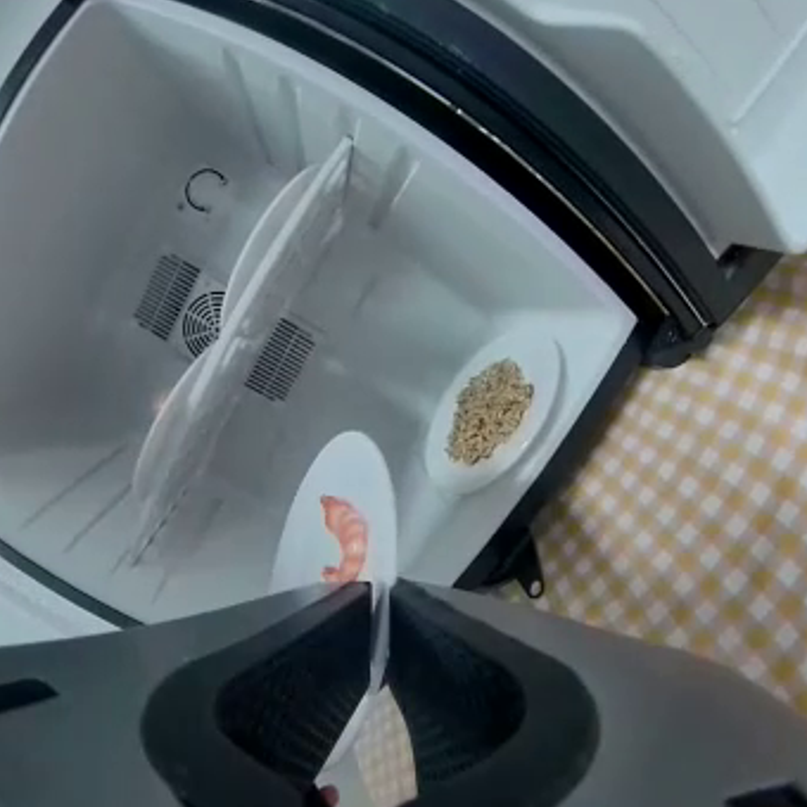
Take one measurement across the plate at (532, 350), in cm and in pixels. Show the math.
Physical span: about 15.4 cm
Edge pixels: (435, 482), (550, 338)
Span in the image = sqrt((550 - 435)^2 + (482 - 338)^2) = 184 px
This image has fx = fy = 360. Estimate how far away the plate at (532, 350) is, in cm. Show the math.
Depth = focal length * physical span / span in the image = 360 * 15.4 / 184 = 30.1 cm
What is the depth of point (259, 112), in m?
0.198
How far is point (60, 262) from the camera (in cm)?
23.2
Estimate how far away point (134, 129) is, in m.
0.211
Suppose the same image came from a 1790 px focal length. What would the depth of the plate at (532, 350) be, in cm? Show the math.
Depth = focal length * physical span / span in the image = 1790 * 15.4 / 184 = 149.8 cm
